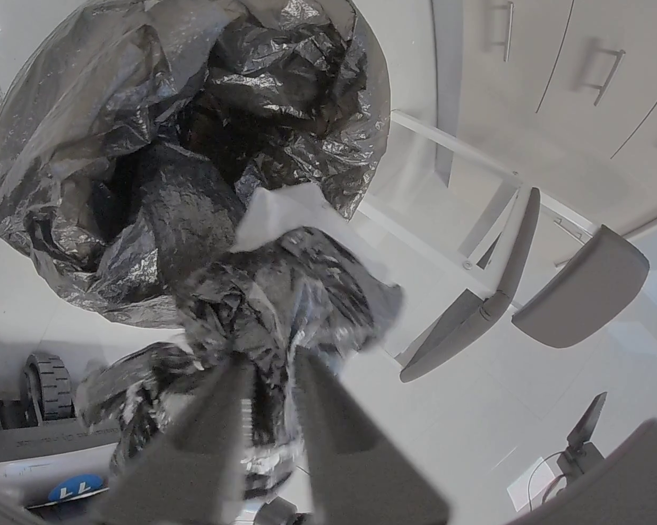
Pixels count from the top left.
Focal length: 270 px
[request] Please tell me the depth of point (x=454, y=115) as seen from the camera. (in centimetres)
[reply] 86.1 cm
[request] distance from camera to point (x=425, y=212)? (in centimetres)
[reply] 141.4 cm
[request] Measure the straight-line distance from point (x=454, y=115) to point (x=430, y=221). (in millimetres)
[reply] 617 mm
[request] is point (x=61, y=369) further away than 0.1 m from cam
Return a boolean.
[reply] true
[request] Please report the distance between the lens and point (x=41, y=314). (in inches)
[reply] 11.7 in
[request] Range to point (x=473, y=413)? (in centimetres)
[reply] 117.4 cm
